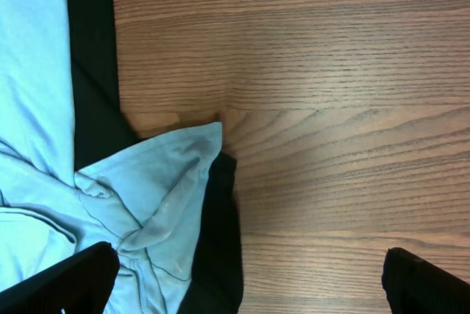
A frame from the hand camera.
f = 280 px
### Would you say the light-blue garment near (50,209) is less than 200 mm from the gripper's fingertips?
No.

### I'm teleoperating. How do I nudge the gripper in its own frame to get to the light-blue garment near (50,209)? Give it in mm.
It's 202 mm left, 99 mm down and 159 mm forward.

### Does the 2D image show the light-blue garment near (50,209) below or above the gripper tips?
In the 2D image, the light-blue garment near (50,209) is above the gripper tips.

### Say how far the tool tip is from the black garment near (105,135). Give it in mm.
Close to 226 mm.

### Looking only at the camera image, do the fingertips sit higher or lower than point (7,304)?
In the camera image, the fingertips appear higher than point (7,304).

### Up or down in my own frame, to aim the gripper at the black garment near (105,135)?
To aim directly at the black garment near (105,135), the end effector must shift, in its own frame, down.

